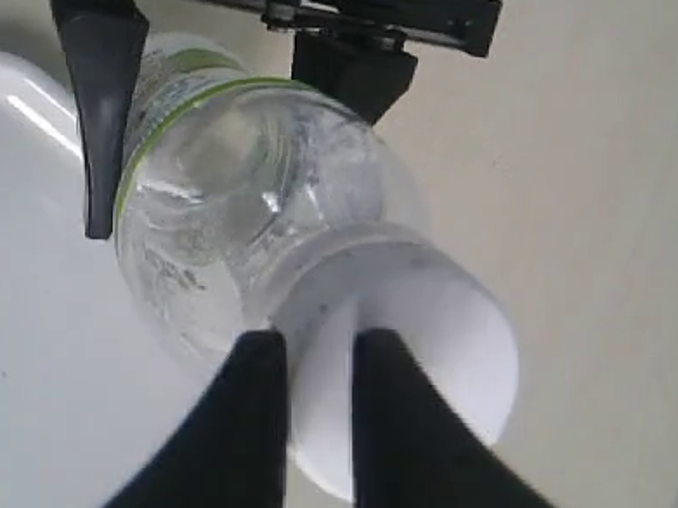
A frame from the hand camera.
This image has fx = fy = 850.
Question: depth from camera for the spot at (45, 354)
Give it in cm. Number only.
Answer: 32.7

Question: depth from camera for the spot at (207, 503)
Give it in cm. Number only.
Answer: 7.8

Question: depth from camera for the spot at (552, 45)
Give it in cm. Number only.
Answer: 47.8

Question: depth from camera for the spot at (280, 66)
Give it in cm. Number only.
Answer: 37.6

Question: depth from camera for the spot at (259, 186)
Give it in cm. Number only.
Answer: 16.2

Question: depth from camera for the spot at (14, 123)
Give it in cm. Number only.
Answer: 31.3

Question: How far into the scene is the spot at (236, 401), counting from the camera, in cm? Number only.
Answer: 9.6

